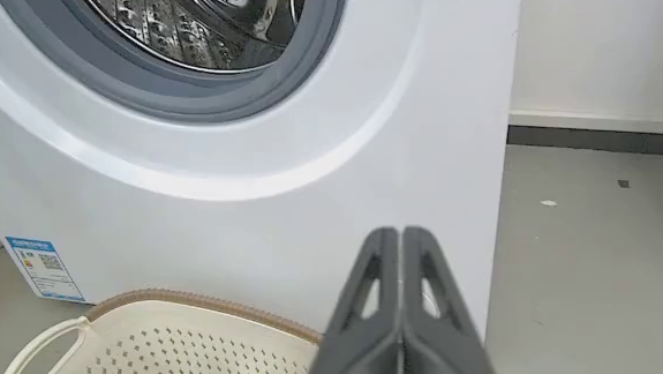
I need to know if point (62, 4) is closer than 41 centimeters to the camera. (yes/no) No.
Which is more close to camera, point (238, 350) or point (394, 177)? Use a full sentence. Between point (238, 350) and point (394, 177), the one closer to the camera is point (394, 177).
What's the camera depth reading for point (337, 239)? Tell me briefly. Judging by eye, point (337, 239) is 59 centimeters from the camera.
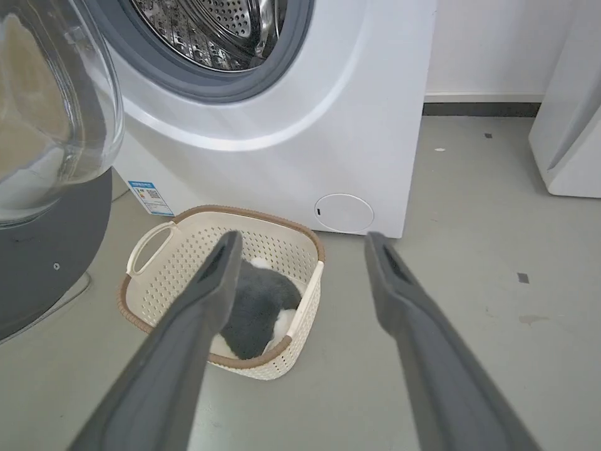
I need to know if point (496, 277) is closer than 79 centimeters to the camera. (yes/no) Yes.
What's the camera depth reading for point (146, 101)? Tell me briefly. Judging by eye, point (146, 101) is 52 centimeters from the camera.
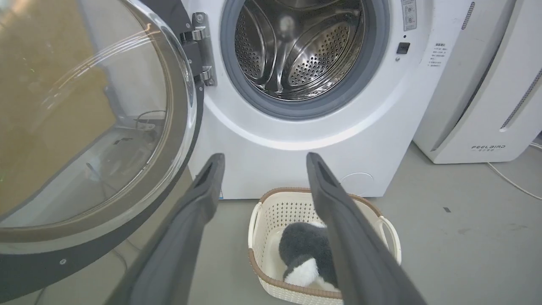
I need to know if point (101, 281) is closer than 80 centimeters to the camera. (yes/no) Yes.
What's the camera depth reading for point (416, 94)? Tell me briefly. Judging by eye, point (416, 94) is 46 centimeters from the camera.
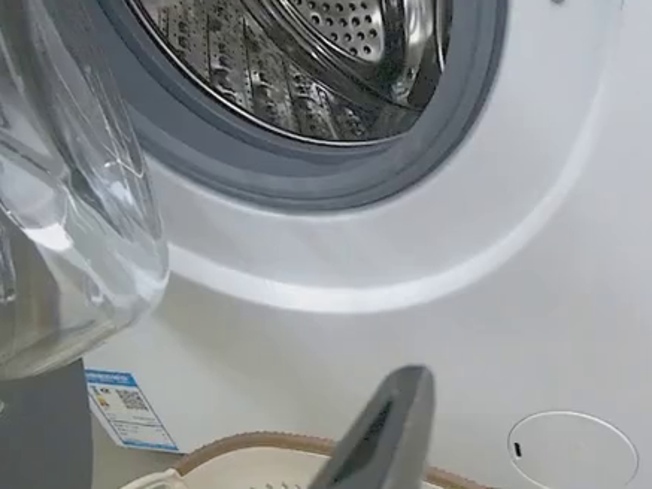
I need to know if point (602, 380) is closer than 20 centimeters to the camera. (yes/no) No.
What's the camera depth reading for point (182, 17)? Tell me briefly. Judging by eye, point (182, 17) is 78 centimeters from the camera.
